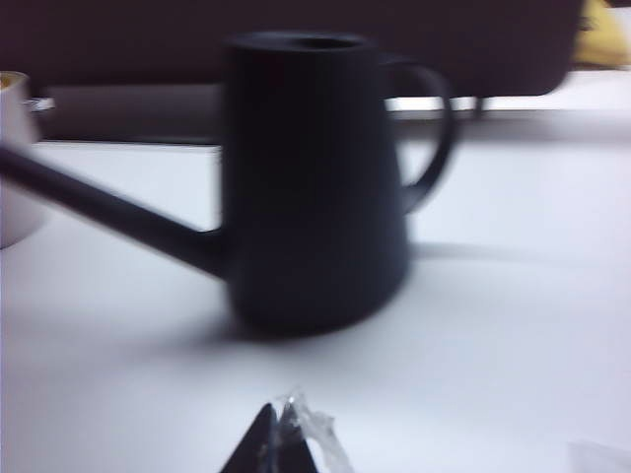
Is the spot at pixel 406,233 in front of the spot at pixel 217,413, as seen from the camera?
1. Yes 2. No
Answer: 2
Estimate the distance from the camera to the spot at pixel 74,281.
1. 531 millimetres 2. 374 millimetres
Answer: 2
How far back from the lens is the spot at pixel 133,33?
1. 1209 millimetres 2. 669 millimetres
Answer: 2
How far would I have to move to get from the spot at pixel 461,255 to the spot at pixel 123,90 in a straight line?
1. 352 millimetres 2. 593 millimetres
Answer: 2
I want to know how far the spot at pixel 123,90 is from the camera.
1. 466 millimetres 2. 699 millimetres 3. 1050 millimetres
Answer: 2
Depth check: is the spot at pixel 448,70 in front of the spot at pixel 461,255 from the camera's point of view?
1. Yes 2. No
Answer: 2
